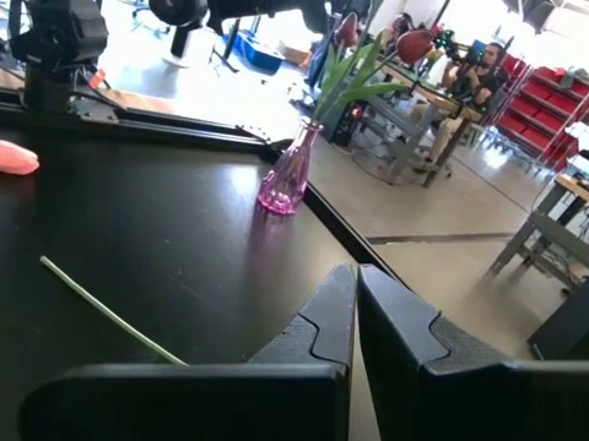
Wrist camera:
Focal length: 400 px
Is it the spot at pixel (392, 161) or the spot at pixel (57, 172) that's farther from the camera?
the spot at pixel (392, 161)

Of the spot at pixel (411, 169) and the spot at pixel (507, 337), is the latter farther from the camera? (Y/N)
N

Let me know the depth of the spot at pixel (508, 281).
around 275 centimetres

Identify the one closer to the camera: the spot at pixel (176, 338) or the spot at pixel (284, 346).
the spot at pixel (284, 346)

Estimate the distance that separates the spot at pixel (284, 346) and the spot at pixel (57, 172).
around 52 centimetres

